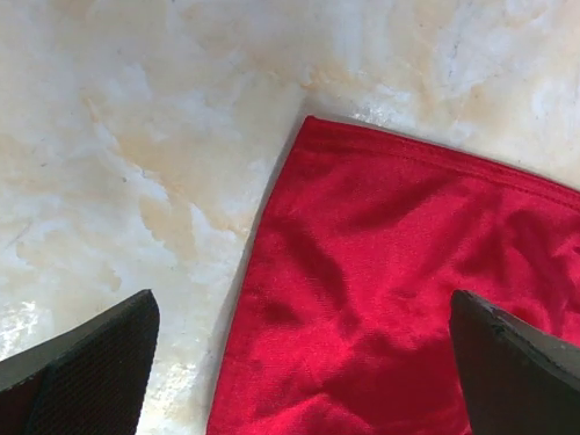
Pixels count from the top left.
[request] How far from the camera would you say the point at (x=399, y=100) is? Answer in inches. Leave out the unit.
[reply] 6.6
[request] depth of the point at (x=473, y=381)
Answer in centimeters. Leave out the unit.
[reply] 12.4
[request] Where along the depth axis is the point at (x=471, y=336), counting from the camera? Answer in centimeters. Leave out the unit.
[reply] 12.7
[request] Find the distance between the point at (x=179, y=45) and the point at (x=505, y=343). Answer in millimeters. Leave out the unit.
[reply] 118
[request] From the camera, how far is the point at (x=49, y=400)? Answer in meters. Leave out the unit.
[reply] 0.085
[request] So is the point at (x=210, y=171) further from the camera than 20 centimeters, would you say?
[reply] Nope
